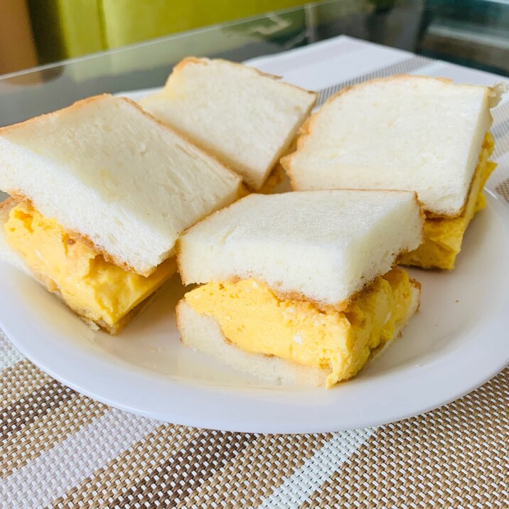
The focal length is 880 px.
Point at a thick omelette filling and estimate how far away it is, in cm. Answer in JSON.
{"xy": [307, 321], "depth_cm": 26.4}
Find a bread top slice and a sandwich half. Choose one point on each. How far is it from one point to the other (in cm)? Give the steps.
Bread top slice: pixel (305, 241), depth ~ 26.7 cm
Sandwich half: pixel (301, 282), depth ~ 26.7 cm
Offset in the image plane ~ 1.3 cm
Depth offset = 26.7 - 26.7 = 0.0 cm
Distance = sqrt(offset in the image plane**2 + depth offset**2) = sqrt(1.3**2 + 0.0**2) = 1.3 cm
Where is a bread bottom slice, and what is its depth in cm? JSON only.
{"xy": [261, 364], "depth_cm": 27.6}
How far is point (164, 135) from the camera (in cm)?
33.9
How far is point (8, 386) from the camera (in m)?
0.28
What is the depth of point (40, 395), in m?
0.28
